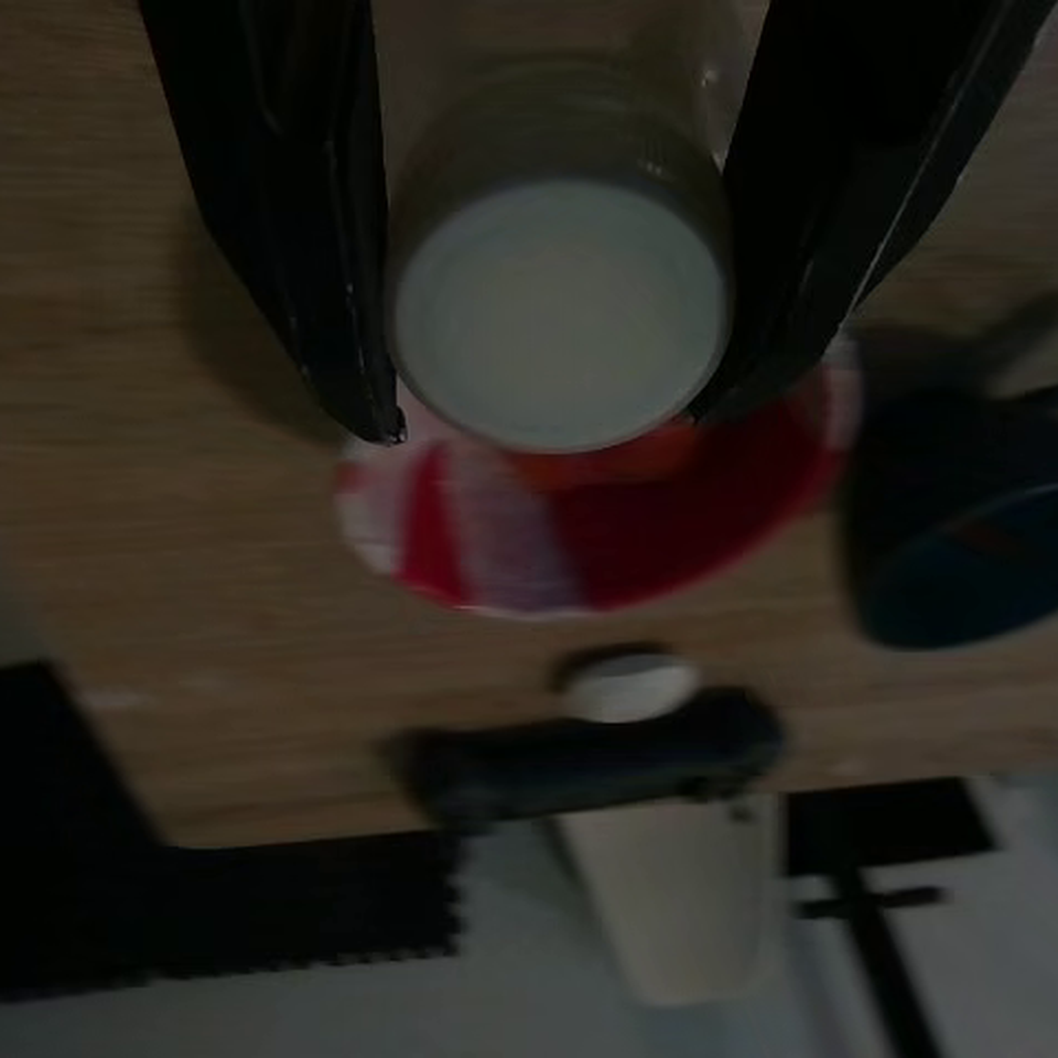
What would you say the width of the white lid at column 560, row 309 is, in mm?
around 32 millimeters
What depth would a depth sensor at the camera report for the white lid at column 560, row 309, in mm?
around 84 millimeters
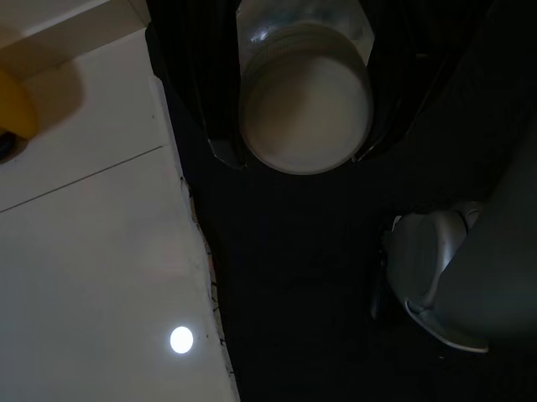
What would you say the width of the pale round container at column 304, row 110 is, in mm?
around 33 millimeters
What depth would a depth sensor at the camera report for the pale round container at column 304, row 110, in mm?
around 85 millimeters
